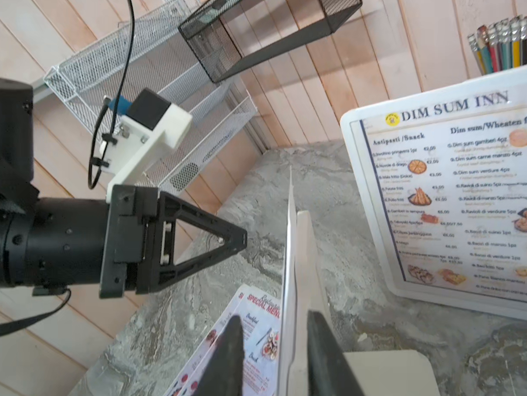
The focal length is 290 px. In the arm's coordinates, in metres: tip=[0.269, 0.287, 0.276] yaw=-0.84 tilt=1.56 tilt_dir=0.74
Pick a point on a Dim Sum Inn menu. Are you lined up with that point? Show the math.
Dim Sum Inn menu: pixel (459, 151)
Where the gripper would land if lowered straight down: below the picture
Error right in the picture ≈ 0.124 m
Error up in the picture ≈ 0.171 m
Picture right, in the arm's axes = (cos(yaw), sin(yaw)) = (cos(-0.84), sin(-0.84)) = (0.667, -0.745)
Picture up, in the arm's axes = (-sin(yaw), cos(yaw)) = (0.745, 0.667)
Move = error right × picture right + error up × picture up = 0.124 × (0.667, -0.745) + 0.171 × (0.745, 0.667) = (0.210, 0.022) m
Target = tip + move = (0.269, 0.287) + (0.210, 0.022) = (0.479, 0.309) m
Length of the move = √(0.210² + 0.022²) = 0.211 m
Lined up (within 0.02 m)? 0.211 ≥ 0.02, so no
